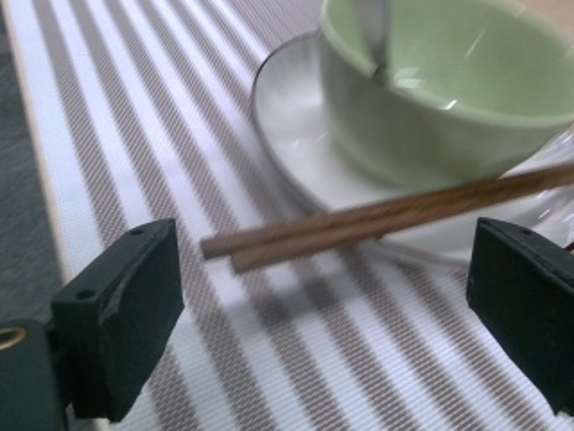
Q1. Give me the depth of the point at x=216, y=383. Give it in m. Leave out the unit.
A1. 0.138

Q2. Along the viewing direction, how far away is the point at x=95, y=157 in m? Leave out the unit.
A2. 0.191

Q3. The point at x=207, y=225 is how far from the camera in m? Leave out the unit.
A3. 0.177

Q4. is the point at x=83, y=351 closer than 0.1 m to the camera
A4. yep

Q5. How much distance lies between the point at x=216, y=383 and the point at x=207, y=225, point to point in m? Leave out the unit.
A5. 0.068

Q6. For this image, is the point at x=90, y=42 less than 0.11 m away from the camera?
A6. nope

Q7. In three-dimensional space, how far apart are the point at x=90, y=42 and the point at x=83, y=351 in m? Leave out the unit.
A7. 0.249

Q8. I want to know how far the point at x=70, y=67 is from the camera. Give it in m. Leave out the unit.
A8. 0.232

